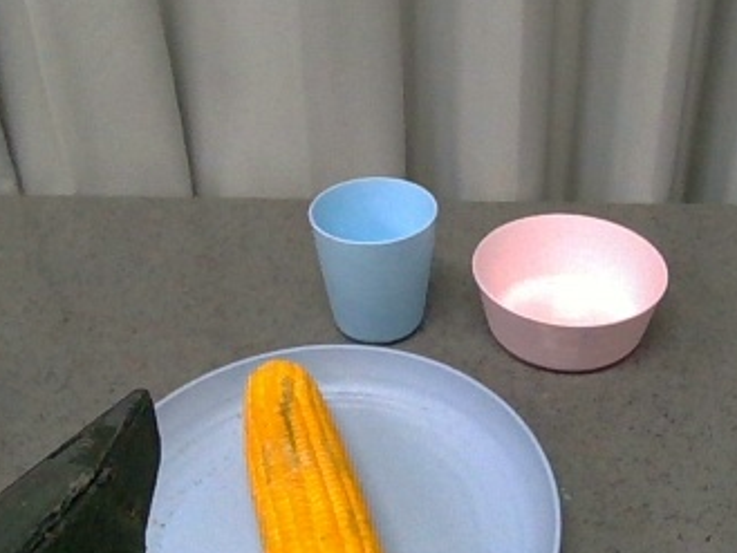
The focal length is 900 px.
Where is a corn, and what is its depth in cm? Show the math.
Position in the image: (316, 531)
Endpoints: (257, 514), (360, 489)
Size in pixels = √((360 − 257)² + (514 − 489)²) = 106 px
True size ≈ 4.6 cm
Distance from the camera = focal length × true size / size in pixels = 900 × 4.6 / 106 = 39.1 cm
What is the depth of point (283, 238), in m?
0.669
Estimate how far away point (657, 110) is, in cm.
68.5
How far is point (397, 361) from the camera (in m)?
0.503
